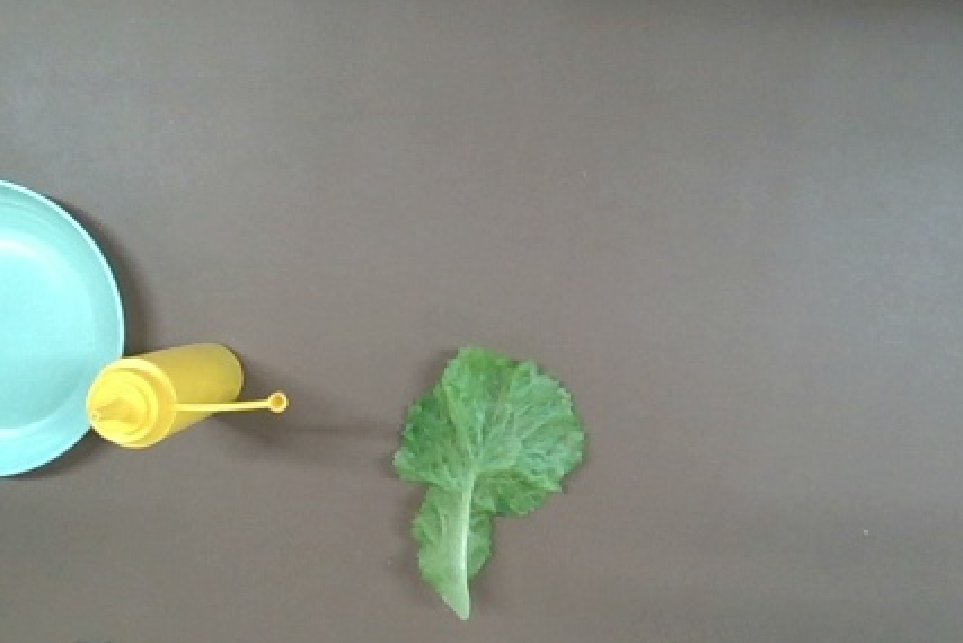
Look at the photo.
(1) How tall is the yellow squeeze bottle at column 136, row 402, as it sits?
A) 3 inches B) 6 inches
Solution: B
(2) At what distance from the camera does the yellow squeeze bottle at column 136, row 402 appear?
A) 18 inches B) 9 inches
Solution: A
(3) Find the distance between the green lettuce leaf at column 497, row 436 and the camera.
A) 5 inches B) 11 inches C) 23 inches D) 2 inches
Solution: C
